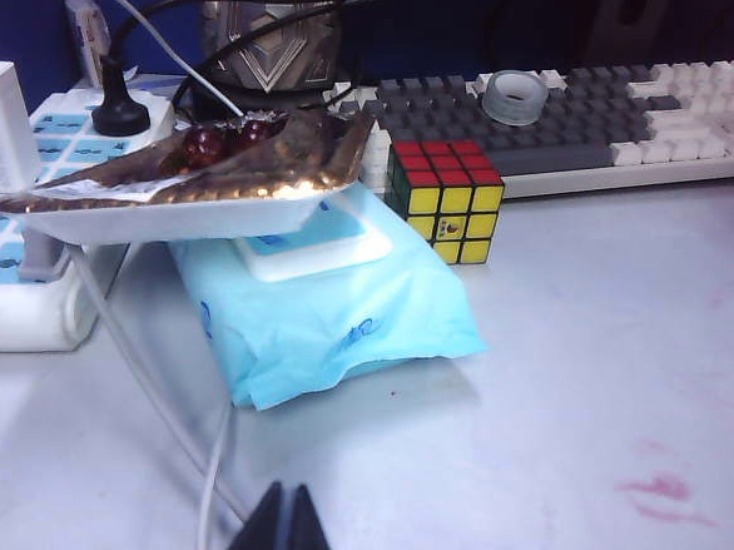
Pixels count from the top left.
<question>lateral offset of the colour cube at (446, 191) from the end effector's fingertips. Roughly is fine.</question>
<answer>Right 6 cm.</answer>
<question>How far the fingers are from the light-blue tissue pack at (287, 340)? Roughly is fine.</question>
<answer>~15 cm.</answer>
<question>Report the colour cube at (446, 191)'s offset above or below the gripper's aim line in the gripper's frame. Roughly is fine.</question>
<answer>Down 4 cm.</answer>
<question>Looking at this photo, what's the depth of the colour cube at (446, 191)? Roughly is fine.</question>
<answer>~32 cm.</answer>
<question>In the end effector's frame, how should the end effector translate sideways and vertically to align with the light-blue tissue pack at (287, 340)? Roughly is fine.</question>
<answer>Left 2 cm, then down 7 cm.</answer>
